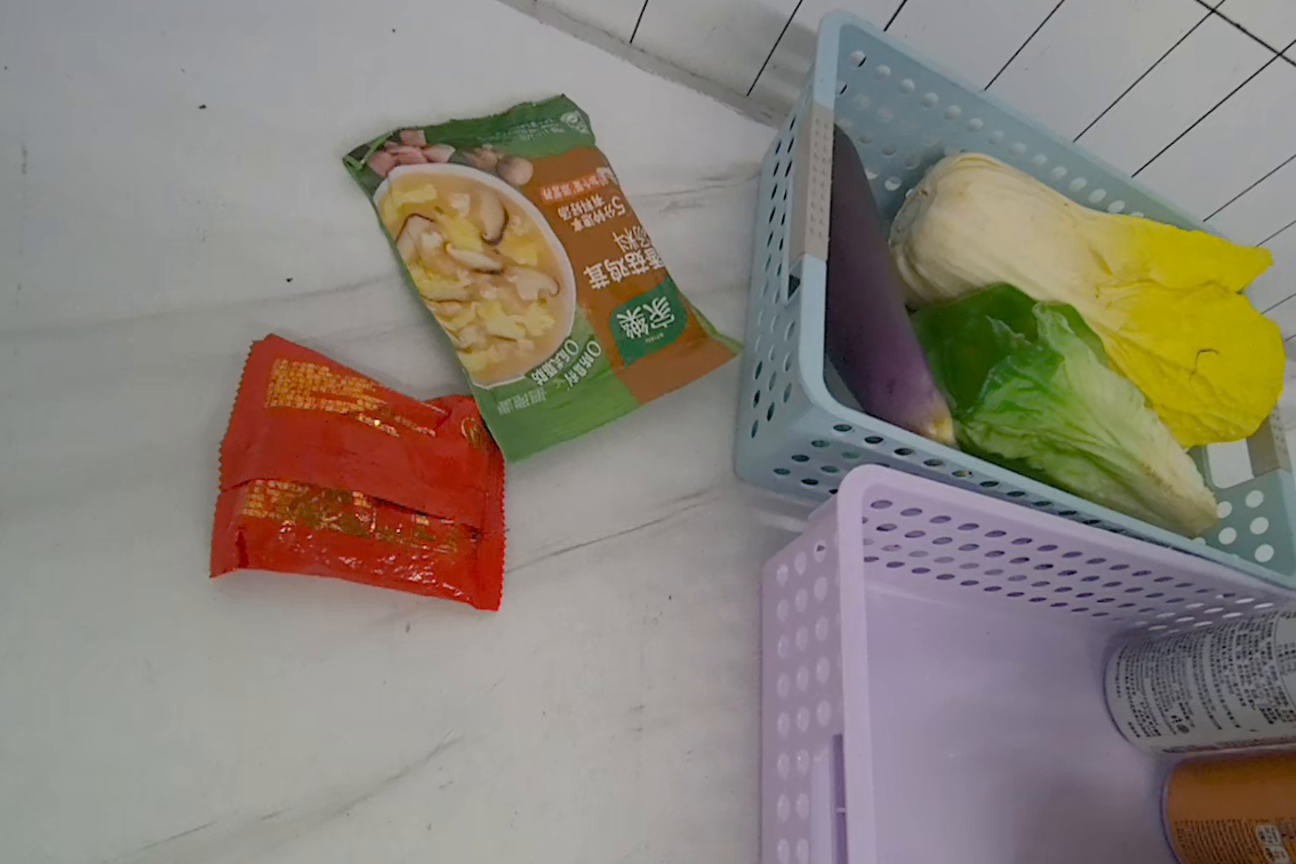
(1) would the red foil packet be more than 10 centimeters across
Solution: no
(2) what depth is the red foil packet at
Solution: 26.6 centimeters
(3) The red foil packet, length end to end?
Solution: 9.7 centimeters
(4) I'd like the distance from the camera to the purple aubergine.
Solution: 34.5 centimeters
(5) Give the 3D distance separating the red foil packet at <361, 473> and the pale yellow-leafed cabbage at <986, 226>.
Solution: 30.9 centimeters
